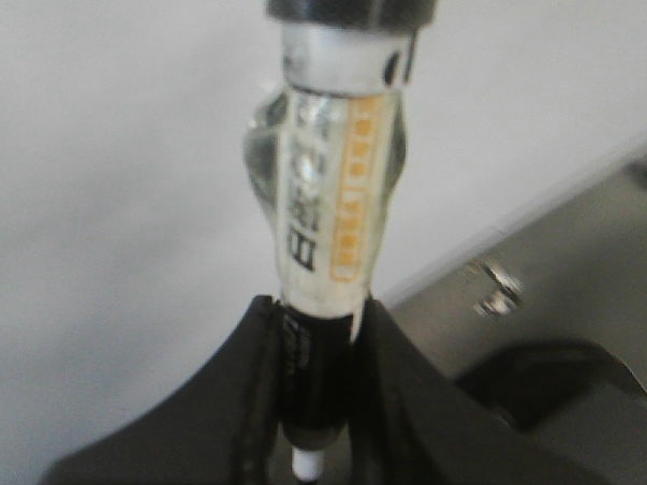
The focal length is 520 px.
The estimated depth of the surface at (525, 93) from the camera is 0.280m.
The estimated depth of the surface at (442, 181) from the camera is 0.293m.
The estimated depth of the surface at (385, 370) from the camera is 0.085m.
